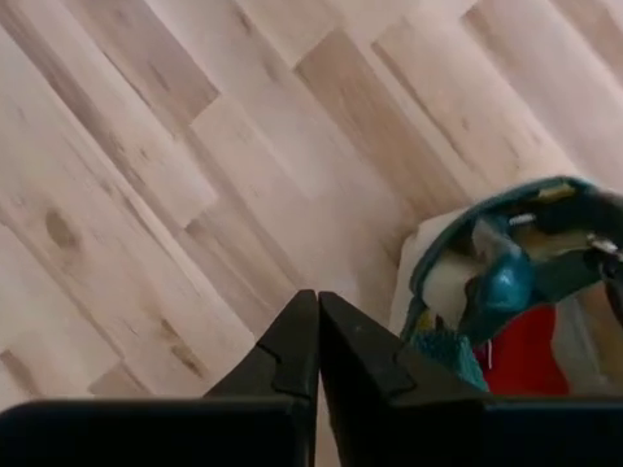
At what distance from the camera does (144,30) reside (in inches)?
10.58

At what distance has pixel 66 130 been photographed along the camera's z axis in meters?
0.283

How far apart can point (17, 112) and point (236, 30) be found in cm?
16.9

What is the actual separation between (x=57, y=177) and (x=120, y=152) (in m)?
0.052

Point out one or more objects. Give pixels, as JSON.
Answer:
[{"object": "bag", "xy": [535, 292]}, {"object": "red cloth", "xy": [528, 349]}]

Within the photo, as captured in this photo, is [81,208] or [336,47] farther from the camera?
[81,208]

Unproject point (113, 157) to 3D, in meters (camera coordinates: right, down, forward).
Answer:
(-0.137, -0.053, 0.282)

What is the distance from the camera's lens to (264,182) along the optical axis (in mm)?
274

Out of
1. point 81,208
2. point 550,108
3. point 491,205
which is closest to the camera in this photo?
point 491,205

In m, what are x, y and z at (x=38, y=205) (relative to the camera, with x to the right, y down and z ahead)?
(-0.199, -0.020, 0.292)

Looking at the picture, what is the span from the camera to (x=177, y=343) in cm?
29.5

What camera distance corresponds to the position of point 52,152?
28.6cm

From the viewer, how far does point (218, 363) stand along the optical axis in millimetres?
294

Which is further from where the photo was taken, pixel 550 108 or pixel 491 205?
pixel 550 108

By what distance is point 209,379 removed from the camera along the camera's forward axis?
0.973 ft

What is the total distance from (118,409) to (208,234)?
25.5 centimetres

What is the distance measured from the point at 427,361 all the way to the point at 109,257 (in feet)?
0.906

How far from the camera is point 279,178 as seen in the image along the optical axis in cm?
27.3
